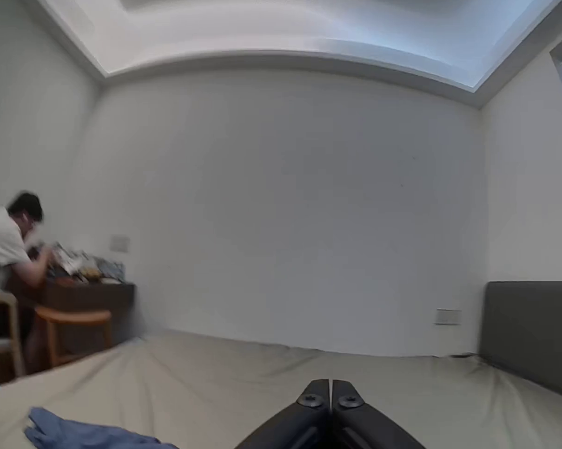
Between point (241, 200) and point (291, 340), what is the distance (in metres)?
0.874

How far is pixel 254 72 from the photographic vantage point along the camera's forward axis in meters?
1.811

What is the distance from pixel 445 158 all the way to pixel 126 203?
2197 mm

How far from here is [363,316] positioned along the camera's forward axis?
1378 mm

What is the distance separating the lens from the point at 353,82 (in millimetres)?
1711

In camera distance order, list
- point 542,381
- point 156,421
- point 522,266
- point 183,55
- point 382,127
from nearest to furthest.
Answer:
point 156,421 → point 542,381 → point 522,266 → point 382,127 → point 183,55

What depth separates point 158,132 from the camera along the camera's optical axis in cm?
179.0

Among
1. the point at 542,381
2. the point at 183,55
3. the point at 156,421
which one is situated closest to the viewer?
the point at 156,421

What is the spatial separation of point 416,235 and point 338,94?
109.3 cm

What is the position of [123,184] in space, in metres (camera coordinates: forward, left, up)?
(1.740, 1.147, 0.323)

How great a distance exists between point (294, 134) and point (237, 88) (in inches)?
23.89

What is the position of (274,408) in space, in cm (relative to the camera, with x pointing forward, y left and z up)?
(68.1, 4.5, -55.8)

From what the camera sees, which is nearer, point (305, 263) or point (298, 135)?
point (305, 263)

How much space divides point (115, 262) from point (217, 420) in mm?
1448

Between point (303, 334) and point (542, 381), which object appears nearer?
point (542, 381)

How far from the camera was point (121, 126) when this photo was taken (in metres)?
1.860

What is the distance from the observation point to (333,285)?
1.435m

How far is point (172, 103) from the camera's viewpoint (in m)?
1.834

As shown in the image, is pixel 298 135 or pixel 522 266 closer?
pixel 522 266

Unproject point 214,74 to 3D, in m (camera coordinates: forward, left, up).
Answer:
(1.852, 0.550, 1.168)

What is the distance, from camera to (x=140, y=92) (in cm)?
191.3

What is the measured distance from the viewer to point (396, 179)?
1.521 meters

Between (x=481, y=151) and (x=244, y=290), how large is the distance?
1889 mm
